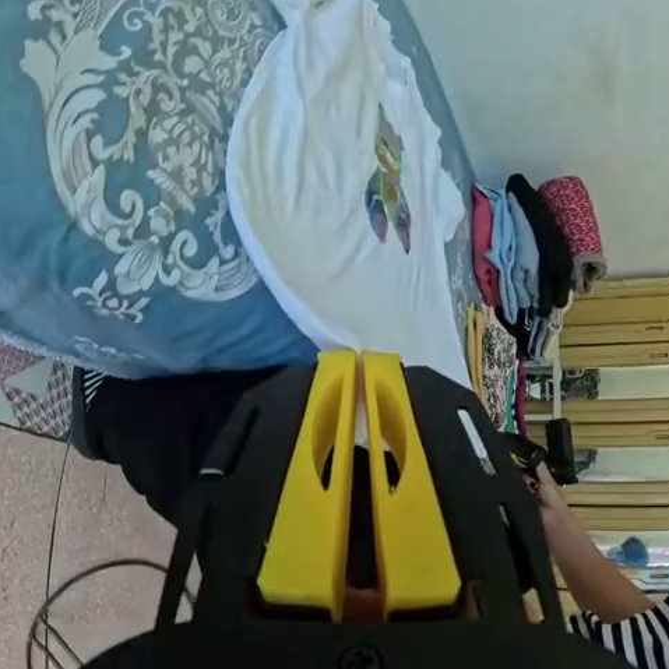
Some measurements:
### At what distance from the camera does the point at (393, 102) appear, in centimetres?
61.8 cm

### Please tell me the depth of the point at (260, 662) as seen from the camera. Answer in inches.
1.7 in

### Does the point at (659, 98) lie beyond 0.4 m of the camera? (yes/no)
yes

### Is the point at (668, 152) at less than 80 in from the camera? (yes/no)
yes

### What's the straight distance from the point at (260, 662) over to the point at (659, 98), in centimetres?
148.1 cm

